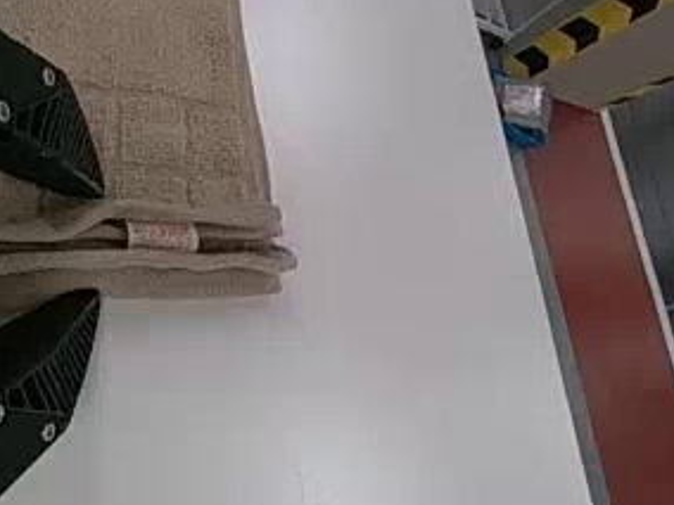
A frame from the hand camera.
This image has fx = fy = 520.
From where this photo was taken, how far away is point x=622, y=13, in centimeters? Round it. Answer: Its depth is about 190 centimeters.
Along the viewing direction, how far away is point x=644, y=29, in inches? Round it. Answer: Around 79 inches.
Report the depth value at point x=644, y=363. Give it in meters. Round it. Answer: Somewhere near 2.37 meters.
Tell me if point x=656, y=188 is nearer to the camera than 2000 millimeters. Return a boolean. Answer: False
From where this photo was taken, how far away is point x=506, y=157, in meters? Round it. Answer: Depth: 0.40 meters.
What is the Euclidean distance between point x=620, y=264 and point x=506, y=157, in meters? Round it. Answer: About 2.38 meters, straight-line.
